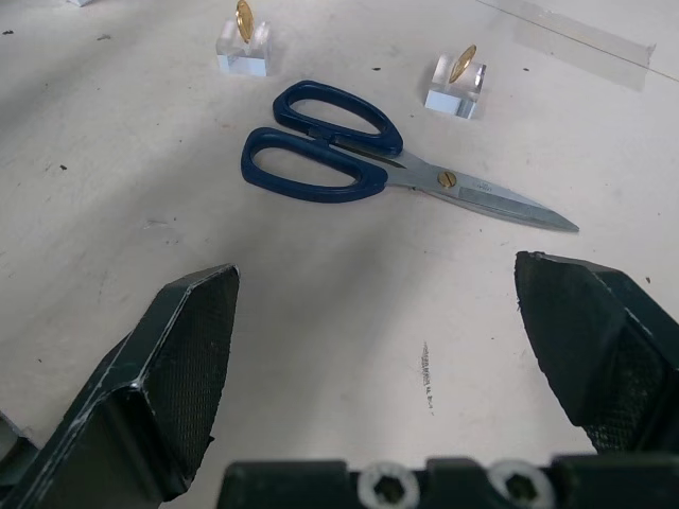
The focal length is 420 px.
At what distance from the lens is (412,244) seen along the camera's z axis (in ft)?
0.676

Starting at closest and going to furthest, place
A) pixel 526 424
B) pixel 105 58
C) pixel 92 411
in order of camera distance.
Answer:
pixel 92 411, pixel 526 424, pixel 105 58

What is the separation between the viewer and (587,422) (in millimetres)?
73

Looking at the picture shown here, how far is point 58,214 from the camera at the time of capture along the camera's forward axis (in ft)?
0.653

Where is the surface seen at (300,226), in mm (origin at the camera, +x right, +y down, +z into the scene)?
(-16, -13, 206)

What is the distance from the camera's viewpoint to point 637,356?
2.49 inches

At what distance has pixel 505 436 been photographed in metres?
0.163

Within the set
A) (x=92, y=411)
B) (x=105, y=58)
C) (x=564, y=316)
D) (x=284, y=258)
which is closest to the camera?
(x=92, y=411)

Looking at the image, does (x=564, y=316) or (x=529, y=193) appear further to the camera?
(x=529, y=193)

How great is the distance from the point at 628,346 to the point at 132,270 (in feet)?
0.604

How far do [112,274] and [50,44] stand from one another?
0.177m

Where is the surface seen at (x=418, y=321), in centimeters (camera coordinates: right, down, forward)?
(3.8, 3.0, 18.6)

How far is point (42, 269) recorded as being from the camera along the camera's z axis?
0.184 meters

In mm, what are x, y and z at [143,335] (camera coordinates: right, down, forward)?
(-30, 13, 66)

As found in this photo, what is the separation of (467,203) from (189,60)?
19.2 centimetres

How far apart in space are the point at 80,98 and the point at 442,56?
21.9cm

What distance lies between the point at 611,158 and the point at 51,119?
0.323m

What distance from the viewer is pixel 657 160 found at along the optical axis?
0.248 metres

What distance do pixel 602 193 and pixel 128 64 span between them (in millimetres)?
290

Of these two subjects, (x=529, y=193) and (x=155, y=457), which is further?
(x=529, y=193)

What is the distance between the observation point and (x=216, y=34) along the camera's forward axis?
0.906 ft

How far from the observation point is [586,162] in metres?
0.243

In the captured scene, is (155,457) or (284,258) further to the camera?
(284,258)
